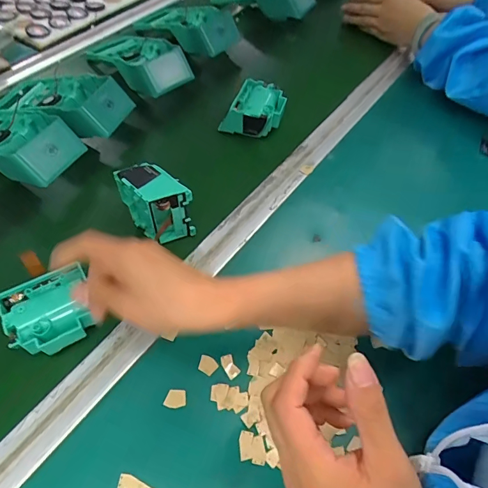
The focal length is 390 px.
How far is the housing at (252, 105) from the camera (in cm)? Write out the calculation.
Opposite edges: (271, 83), (241, 135)
Actual size ≈ 8.1 cm
Size in the image = √((271 − 241)² + (135 − 83)²) = 60 px
Distance from the camera = focal length × actual size / size in the image = 390 × 8.1 / 60 = 52.6 cm
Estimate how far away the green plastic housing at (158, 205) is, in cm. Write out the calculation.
Opposite edges: (144, 162), (168, 242)
Actual size ≈ 8.8 cm
Size in the image = √((168 − 144)² + (242 − 162)²) = 84 px
Distance from the camera = focal length × actual size / size in the image = 390 × 8.8 / 84 = 40.9 cm
